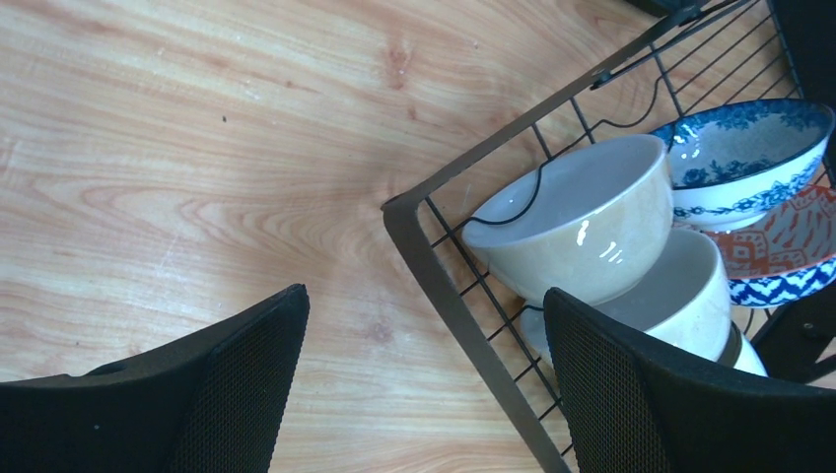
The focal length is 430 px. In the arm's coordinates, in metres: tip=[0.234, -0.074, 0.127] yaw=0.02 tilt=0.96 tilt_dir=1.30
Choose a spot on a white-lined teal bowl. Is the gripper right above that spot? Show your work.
White-lined teal bowl: at (747, 147)
Spot straight below the gripper: (351, 275)
Offset right in the image: about 0.250 m
Offset up in the image: about 0.090 m
Image right, in the arm's axes = (cos(yaw), sin(yaw)) = (cos(0.02), sin(0.02)) = (1.000, 0.020)
Image up, in the arm's axes = (-sin(yaw), cos(yaw)) = (-0.020, 1.000)
Move = offset right * image right + offset up * image up = 0.250 * (1.000, 0.020) + 0.090 * (-0.020, 1.000) = (0.248, 0.095) m
Target = tip + move = (0.234, -0.074) + (0.248, 0.095) = (0.482, 0.021) m
Distance to move = sqrt(0.248^2 + 0.095^2) = 0.266 m
Lined up (within 0.02 m)? 0.266 >= 0.02, so no
